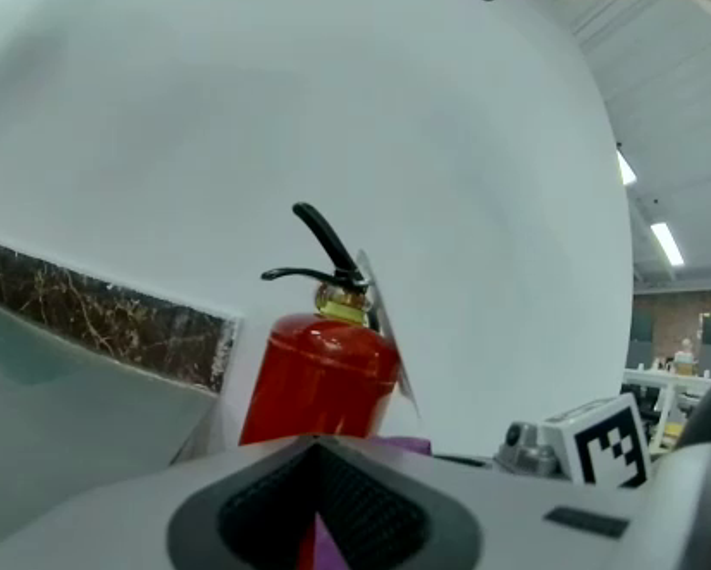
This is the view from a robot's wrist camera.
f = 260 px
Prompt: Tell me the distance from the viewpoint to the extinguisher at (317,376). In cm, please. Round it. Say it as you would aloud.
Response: Nineteen centimetres

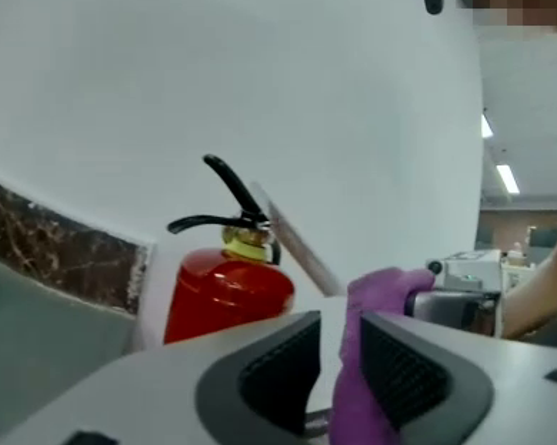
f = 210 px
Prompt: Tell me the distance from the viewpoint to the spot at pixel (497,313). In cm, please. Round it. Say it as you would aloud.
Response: Thirteen centimetres

